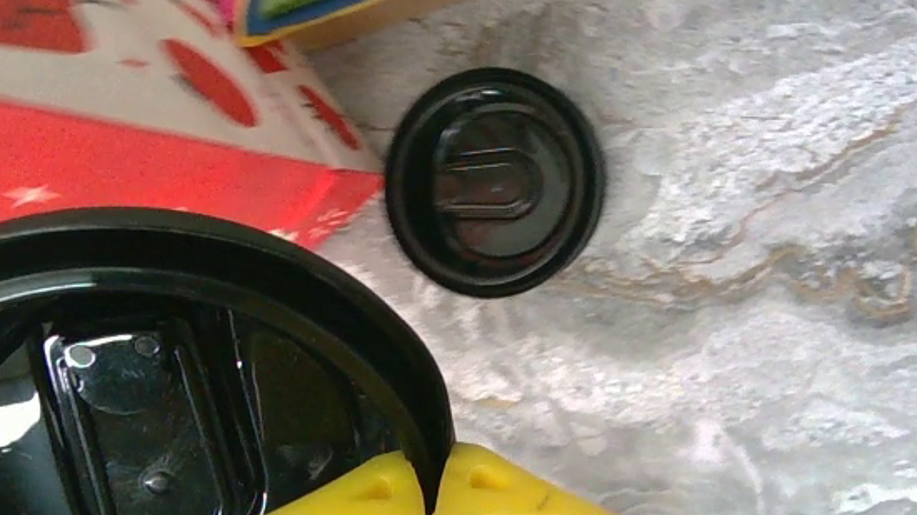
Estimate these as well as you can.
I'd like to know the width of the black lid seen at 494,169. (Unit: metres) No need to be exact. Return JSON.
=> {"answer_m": 0.09}
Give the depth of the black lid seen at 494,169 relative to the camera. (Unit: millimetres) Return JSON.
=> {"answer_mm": 266}
